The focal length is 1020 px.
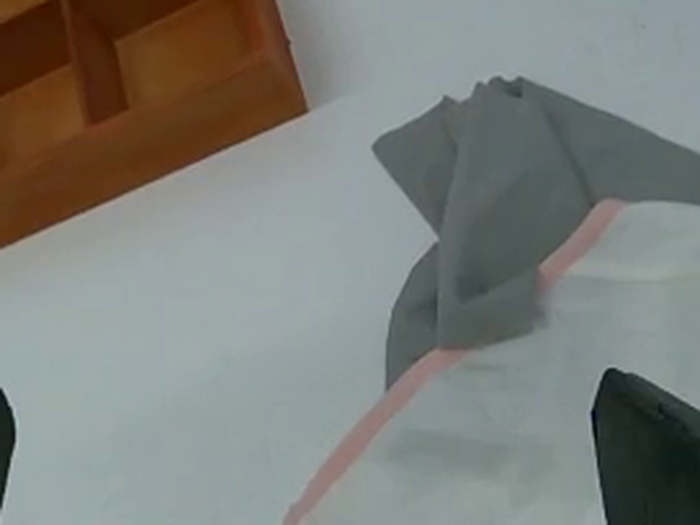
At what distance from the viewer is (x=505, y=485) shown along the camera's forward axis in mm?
365

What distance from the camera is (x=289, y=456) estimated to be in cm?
41.5

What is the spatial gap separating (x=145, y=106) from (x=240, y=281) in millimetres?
87

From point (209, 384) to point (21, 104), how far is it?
0.190m

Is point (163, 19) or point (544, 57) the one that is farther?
point (163, 19)

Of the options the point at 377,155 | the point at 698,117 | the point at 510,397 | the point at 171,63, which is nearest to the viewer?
the point at 510,397

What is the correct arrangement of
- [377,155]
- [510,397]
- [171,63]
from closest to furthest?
[510,397] < [377,155] < [171,63]

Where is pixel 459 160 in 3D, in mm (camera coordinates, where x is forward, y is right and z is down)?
(409, 43, -40)

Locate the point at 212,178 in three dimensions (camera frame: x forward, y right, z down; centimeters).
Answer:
(47.7, -6.5, -3.9)

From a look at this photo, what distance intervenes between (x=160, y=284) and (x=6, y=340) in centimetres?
8.4

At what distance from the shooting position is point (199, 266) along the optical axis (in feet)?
1.518

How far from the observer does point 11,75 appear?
51.7 cm

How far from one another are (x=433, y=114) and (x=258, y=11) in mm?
87

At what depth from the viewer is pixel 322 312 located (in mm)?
434

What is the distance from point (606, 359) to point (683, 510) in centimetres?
25.6

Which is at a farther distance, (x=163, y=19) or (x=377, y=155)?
(x=163, y=19)

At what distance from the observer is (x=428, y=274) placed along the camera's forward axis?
1.350ft

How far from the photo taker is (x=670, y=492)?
119mm

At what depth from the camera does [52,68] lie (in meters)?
0.518

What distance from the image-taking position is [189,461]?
42.8cm

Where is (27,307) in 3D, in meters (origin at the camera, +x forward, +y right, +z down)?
(0.486, -0.155, 0.022)

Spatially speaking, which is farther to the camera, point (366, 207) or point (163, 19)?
point (163, 19)

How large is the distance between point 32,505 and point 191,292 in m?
0.117
